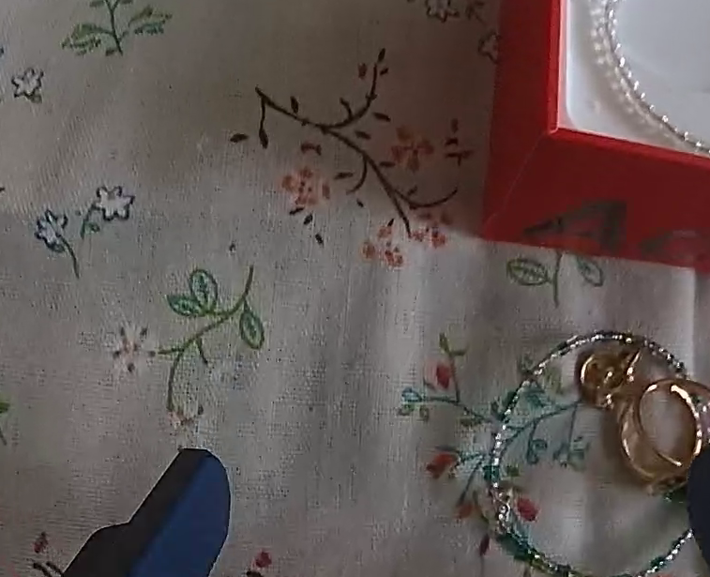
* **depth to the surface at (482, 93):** 17 cm
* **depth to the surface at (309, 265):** 15 cm
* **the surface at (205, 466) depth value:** 11 cm
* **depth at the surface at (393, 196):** 16 cm
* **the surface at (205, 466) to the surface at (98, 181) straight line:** 8 cm
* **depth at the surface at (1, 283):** 14 cm
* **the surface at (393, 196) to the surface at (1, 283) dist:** 9 cm
